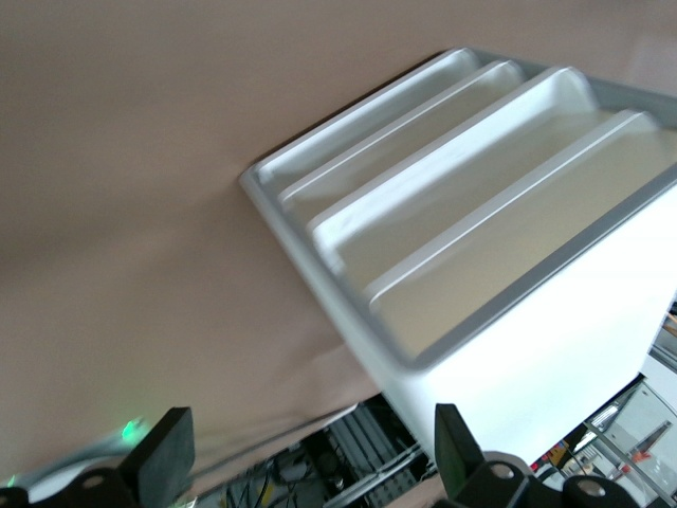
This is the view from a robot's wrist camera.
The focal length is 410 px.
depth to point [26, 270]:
358 mm
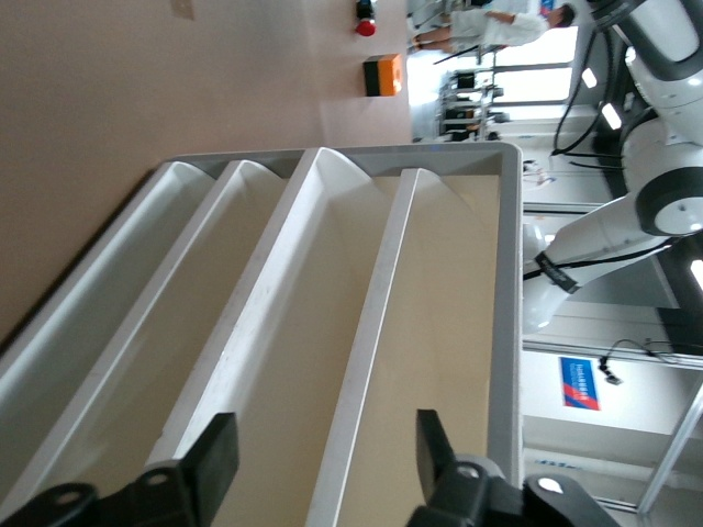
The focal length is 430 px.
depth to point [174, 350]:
243 mm
